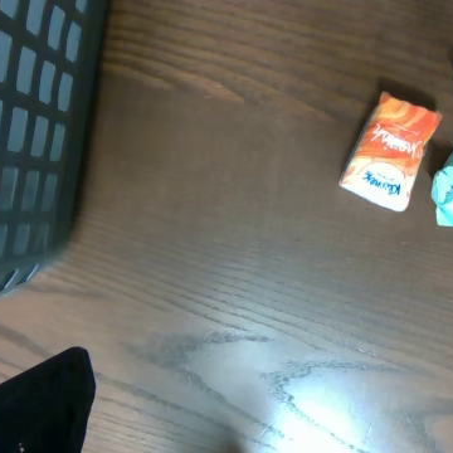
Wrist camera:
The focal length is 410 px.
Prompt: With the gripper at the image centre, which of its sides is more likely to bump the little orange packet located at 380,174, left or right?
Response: Right

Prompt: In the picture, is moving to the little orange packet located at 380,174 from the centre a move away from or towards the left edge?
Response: Away from

